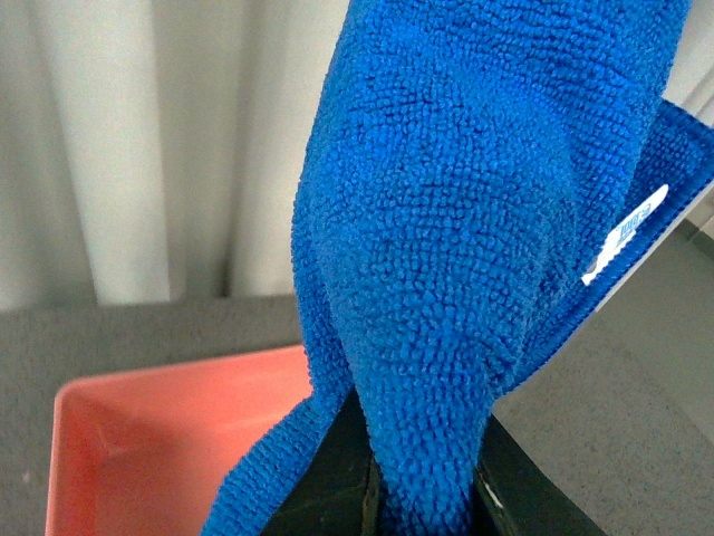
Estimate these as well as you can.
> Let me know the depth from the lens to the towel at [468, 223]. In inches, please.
about 2.9 inches
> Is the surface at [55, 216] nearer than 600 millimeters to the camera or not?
yes
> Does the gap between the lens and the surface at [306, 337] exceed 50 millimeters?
yes
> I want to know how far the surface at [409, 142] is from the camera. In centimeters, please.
about 8.2 centimeters
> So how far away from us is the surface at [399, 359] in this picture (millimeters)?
about 68 millimeters
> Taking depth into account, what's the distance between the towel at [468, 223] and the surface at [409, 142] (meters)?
about 0.020 meters
